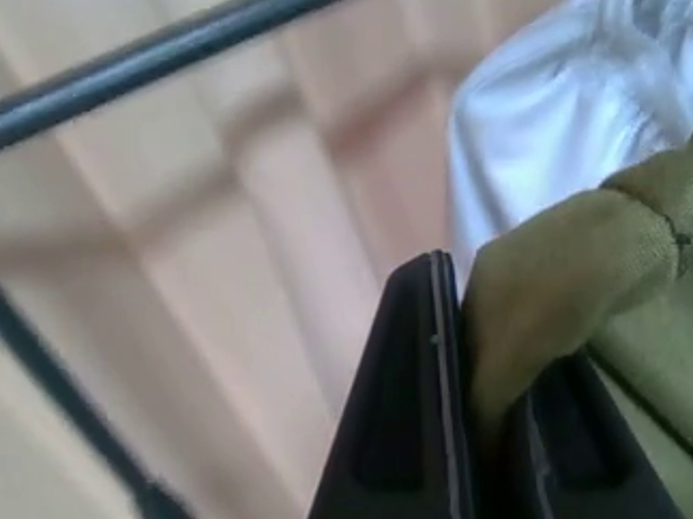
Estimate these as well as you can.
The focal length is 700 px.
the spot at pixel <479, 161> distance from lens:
0.595 meters.
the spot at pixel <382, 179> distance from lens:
0.656 meters.
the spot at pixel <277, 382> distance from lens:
0.731 meters.
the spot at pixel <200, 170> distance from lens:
0.604 meters.
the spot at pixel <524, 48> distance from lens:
0.616 meters.
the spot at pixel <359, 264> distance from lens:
0.692 meters.
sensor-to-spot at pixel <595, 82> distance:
0.575 meters.
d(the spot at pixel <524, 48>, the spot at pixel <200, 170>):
0.298 meters.
